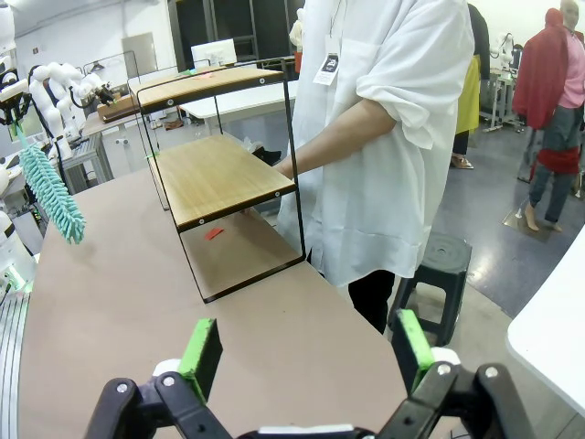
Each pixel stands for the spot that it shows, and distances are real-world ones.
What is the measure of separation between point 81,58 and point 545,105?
6.758 m

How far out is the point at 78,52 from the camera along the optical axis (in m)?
4.560

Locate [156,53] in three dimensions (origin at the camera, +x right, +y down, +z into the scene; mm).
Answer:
(-2720, -3483, 5551)

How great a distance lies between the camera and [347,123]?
0.519m

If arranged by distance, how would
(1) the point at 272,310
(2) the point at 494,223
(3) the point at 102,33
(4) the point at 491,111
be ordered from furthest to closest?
(3) the point at 102,33, (4) the point at 491,111, (2) the point at 494,223, (1) the point at 272,310

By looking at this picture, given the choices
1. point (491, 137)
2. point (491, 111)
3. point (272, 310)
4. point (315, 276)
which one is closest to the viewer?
point (272, 310)

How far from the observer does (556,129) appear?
1.468 meters

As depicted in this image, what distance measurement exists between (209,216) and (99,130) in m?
2.013

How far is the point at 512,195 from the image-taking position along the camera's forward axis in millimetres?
2234

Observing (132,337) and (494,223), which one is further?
(494,223)

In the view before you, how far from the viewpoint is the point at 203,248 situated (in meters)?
0.689

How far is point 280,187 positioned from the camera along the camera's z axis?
529mm

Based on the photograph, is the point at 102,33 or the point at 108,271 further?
the point at 102,33

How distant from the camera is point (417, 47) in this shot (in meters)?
0.423

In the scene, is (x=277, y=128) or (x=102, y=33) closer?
(x=277, y=128)

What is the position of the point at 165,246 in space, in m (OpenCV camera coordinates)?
(-0.287, 0.042, 0.707)

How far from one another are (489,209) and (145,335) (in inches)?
92.41

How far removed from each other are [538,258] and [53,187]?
7.612ft

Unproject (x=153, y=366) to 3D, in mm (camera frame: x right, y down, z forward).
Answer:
(-212, 210, 440)

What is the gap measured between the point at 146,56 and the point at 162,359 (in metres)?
6.699

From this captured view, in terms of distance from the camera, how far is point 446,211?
85.01 inches

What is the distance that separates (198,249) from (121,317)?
22.6cm

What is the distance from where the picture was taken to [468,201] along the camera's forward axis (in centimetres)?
223.0
